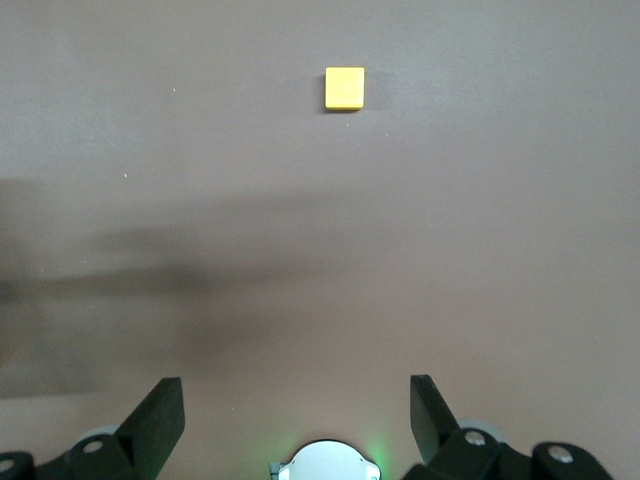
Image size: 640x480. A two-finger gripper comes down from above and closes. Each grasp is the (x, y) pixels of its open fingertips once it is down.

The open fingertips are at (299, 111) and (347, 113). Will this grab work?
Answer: No

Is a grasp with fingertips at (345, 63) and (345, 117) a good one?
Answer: Yes

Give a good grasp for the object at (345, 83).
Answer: [[320, 90], [370, 90]]

